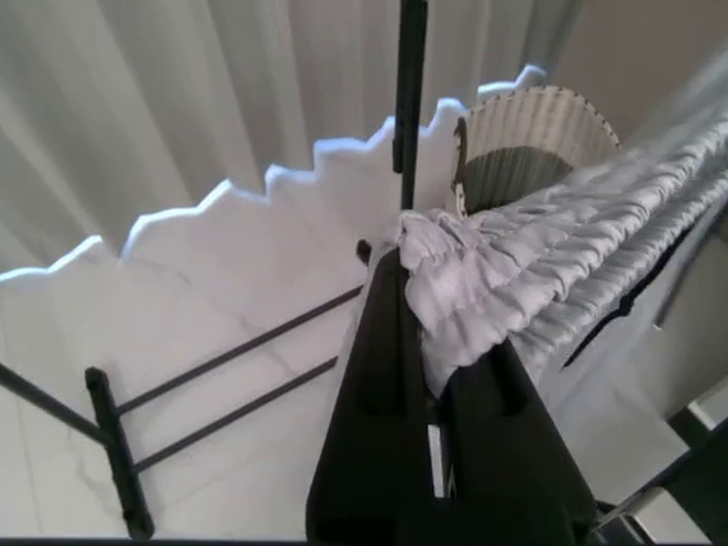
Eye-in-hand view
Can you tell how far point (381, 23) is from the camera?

1.31 metres

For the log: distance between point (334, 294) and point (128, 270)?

0.56 metres

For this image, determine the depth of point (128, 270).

1.32 metres

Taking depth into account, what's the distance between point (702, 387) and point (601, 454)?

0.31 metres

